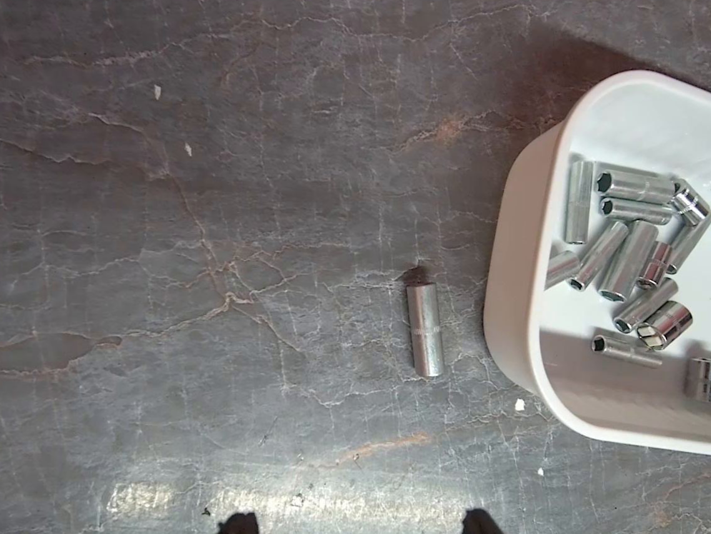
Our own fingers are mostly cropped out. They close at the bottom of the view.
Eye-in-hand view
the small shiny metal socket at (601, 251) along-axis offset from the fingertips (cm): 18.3
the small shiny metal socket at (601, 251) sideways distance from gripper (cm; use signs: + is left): -15.2
